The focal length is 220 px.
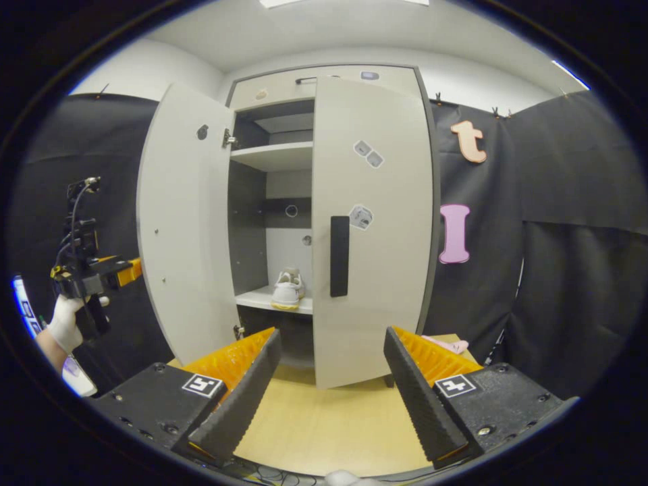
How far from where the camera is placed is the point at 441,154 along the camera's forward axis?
0.80 meters

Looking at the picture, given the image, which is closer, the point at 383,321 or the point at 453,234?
the point at 383,321

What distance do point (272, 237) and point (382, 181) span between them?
462 mm

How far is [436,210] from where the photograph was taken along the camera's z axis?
15.20 inches

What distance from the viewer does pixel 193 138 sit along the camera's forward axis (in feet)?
1.21

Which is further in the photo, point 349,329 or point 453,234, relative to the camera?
point 453,234

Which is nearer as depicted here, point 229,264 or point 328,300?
point 328,300

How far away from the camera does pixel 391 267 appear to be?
0.38m

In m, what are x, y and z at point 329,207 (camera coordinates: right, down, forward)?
(0.008, -0.063, 0.333)

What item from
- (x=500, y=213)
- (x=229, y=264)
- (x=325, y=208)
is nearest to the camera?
(x=325, y=208)

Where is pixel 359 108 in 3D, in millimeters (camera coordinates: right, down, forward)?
(62, -279, 319)

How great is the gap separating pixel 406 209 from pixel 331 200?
0.14 meters

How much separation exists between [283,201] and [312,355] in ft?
1.79

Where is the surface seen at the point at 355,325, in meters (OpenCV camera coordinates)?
(0.059, 0.175, 0.378)

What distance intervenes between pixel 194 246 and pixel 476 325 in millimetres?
1266

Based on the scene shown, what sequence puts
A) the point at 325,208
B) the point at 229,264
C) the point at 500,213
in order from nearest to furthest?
the point at 325,208 → the point at 229,264 → the point at 500,213

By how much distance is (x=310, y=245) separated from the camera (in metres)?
0.69

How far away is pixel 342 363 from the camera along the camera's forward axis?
387 millimetres

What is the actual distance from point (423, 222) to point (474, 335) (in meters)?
0.98

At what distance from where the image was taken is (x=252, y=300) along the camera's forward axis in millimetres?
523

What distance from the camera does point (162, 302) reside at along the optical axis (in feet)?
1.03

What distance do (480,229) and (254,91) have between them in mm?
1066

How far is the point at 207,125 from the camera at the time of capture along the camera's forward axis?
0.40 meters
